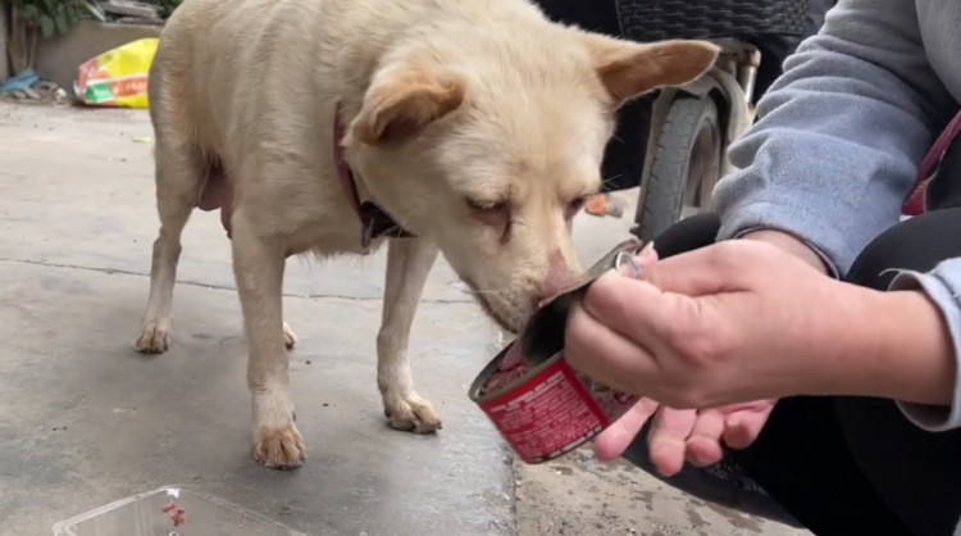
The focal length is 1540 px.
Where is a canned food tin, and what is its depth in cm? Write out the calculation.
Location: (547, 381)
Endpoints: (519, 455), (622, 242)
Size in pixels = sqrt((622 - 519)^2 + (455 - 242)^2) = 237 px
Physical size: about 12.5 cm
Distance from the camera = focal length * physical size / size in pixels = 1540 * 12.5 / 237 = 81.2 cm
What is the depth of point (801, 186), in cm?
91.2
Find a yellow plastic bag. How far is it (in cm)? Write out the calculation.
Location: (117, 76)
Endpoints: (80, 99), (155, 53)
Size in pixels = sqrt((155 - 80)^2 + (99 - 53)^2) = 88 px
Physical size: about 20.3 cm
Distance from the camera = focal length * physical size / size in pixels = 1540 * 20.3 / 88 = 355.2 cm
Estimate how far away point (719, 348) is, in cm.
70.1
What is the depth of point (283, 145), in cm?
127.9
